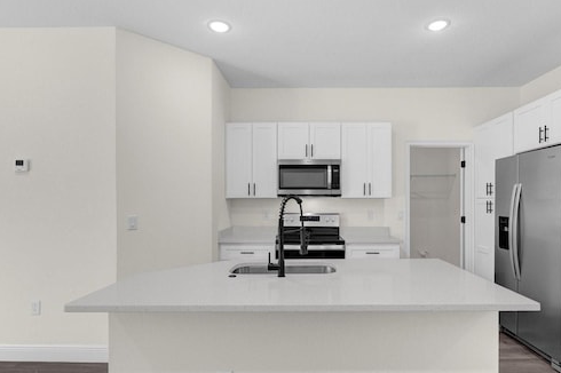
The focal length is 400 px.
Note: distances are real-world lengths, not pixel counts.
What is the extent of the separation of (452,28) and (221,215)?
2.83m

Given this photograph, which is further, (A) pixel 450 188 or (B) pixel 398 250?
(A) pixel 450 188

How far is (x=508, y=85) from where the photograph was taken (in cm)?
461

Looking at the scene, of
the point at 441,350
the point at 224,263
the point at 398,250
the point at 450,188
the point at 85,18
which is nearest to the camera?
the point at 441,350

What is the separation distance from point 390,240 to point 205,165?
6.78ft

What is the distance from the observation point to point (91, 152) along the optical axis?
11.0 ft

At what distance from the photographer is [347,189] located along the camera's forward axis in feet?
14.7

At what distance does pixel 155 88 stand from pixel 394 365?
9.53 ft

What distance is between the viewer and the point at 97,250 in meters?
3.33

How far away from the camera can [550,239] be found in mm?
2921

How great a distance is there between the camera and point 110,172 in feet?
10.9

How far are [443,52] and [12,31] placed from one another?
3.66m

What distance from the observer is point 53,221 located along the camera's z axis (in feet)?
11.1

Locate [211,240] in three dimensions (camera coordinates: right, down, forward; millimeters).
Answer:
(-654, 523, 3873)

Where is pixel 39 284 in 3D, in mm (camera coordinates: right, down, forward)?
(-1952, 802, 3386)

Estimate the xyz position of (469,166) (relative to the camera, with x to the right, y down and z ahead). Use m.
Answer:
(2.26, -0.24, 4.67)

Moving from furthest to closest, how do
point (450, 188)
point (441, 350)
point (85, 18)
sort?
point (450, 188) → point (85, 18) → point (441, 350)

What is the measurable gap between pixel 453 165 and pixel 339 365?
433 centimetres

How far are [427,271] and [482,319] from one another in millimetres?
421

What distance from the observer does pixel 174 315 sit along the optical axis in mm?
1959

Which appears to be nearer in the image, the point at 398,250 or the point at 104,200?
the point at 104,200

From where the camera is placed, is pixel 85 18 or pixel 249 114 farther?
pixel 249 114

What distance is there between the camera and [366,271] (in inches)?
87.5
